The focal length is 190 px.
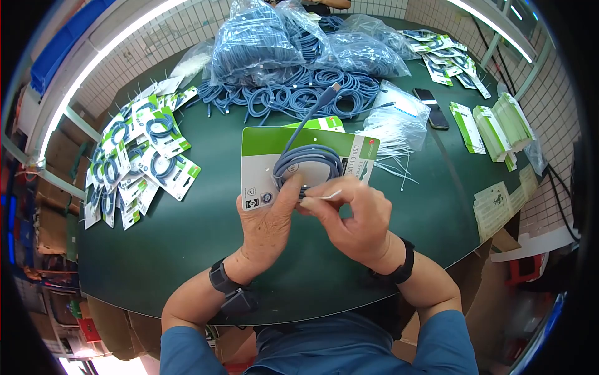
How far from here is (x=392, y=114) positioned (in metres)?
0.42

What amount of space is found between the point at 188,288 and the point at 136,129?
500mm

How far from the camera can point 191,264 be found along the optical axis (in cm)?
35.7

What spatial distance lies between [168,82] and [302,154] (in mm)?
792

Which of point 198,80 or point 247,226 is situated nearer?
point 247,226

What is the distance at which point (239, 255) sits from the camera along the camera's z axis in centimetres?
24.1

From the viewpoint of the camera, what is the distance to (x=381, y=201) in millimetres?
184

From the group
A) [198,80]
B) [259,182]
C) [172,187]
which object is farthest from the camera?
[198,80]

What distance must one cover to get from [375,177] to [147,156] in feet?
1.89

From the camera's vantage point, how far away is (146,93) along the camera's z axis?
59.6cm

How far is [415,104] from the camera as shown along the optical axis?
16.87 inches

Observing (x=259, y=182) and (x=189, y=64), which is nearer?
(x=259, y=182)

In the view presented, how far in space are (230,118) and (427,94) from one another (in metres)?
0.62

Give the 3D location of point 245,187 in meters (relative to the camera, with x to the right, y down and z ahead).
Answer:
(-0.053, 0.002, 0.211)

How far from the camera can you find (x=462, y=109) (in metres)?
0.43

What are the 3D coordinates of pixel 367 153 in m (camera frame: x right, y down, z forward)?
(0.101, -0.043, 0.243)

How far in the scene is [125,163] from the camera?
0.38 metres

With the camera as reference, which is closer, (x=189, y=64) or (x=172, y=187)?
(x=172, y=187)

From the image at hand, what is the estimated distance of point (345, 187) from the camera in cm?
17.6

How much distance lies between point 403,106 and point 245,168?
0.45 metres

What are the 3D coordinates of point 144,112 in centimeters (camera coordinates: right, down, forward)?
(-47.8, -23.4, 44.4)

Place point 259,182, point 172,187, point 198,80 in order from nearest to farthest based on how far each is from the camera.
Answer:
point 259,182
point 172,187
point 198,80

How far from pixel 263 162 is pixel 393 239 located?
0.20 meters
